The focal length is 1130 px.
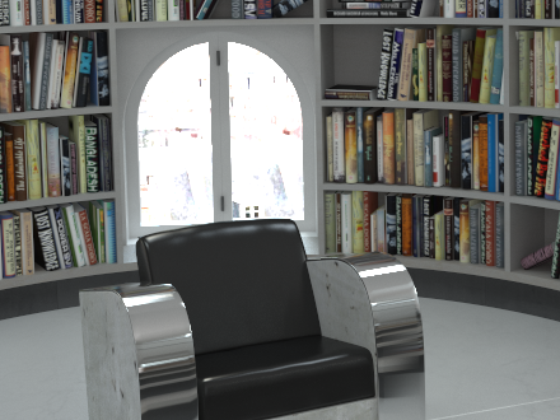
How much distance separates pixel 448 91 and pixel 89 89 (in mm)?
1717

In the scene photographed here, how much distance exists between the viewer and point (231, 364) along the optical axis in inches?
127

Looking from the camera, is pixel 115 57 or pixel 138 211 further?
pixel 138 211

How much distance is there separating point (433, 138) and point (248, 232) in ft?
5.56

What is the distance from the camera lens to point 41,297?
5.22 metres

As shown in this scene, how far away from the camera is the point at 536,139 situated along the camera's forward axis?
4.82 m

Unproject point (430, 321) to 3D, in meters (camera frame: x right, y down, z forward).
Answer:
(0.65, 0.47, 4.88)

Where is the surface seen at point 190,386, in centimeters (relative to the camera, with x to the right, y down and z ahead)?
(-23, 45, 300)

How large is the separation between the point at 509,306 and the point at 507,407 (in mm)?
1101

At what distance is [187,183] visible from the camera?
1208 inches

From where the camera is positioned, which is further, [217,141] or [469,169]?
[217,141]

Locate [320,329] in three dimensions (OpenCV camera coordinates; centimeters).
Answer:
(13, 36, 356)

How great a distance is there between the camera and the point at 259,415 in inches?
122

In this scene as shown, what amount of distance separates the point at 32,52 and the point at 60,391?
1.65m

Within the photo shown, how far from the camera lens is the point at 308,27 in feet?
18.0

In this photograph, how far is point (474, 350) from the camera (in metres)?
4.50

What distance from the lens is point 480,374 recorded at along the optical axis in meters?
4.25

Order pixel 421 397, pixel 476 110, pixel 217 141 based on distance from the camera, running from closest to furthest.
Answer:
pixel 421 397 → pixel 476 110 → pixel 217 141

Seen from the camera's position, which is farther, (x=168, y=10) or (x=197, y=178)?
(x=197, y=178)

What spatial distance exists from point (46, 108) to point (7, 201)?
443 mm

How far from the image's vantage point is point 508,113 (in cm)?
480

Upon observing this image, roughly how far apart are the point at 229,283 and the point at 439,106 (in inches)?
72.1

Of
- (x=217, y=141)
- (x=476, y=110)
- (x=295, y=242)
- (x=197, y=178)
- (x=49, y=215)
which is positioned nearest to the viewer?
(x=295, y=242)
